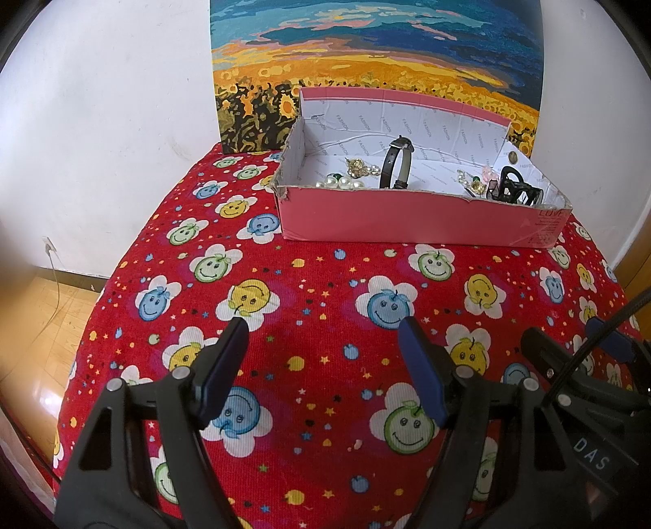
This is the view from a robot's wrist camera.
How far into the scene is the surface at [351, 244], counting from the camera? Close to 18.5 cm.
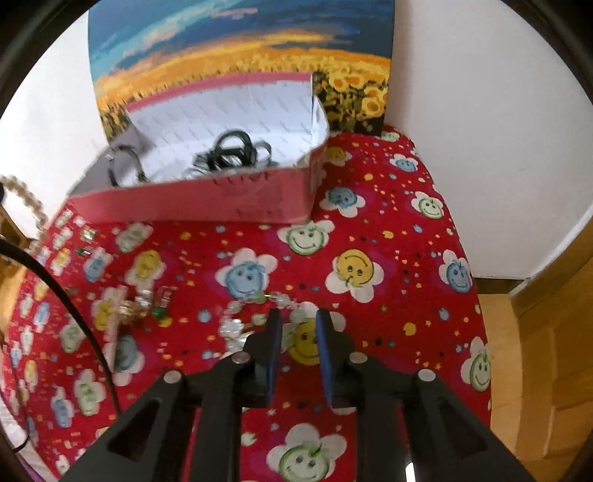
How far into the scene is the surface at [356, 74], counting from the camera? Close to 21.1 cm.
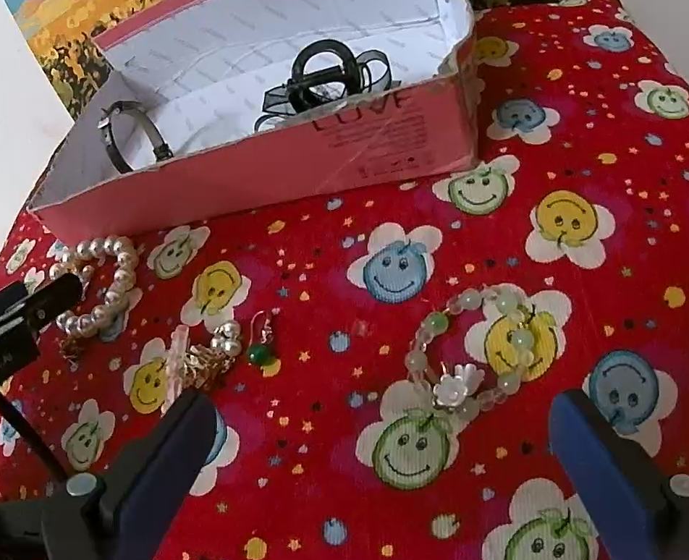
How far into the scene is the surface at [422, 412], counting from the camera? Close to 14.7 cm.
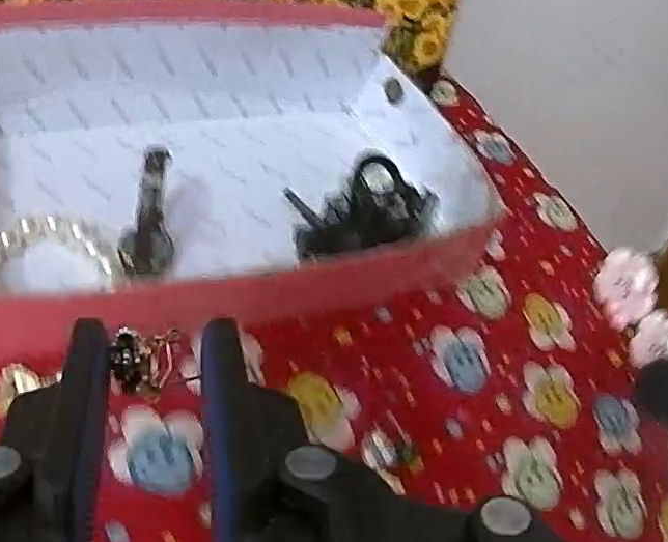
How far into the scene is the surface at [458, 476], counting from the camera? Close to 28.4 cm.
